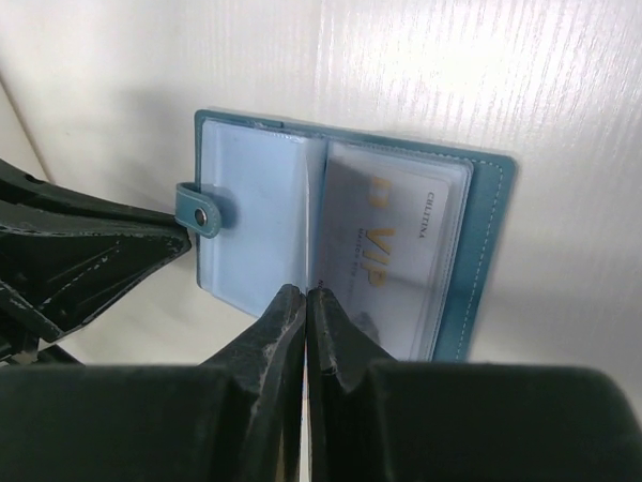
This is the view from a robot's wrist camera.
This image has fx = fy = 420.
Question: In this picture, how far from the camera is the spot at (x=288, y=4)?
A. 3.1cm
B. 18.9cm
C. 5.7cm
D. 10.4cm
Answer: B

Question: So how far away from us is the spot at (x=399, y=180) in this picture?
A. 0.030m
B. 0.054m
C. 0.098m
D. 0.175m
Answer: D

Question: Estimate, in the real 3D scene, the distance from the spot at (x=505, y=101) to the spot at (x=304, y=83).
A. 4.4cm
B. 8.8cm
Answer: B

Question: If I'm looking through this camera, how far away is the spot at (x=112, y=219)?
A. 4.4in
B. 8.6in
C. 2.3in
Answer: B

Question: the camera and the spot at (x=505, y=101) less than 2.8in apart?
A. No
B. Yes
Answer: A

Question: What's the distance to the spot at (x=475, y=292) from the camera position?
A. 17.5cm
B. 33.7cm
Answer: A

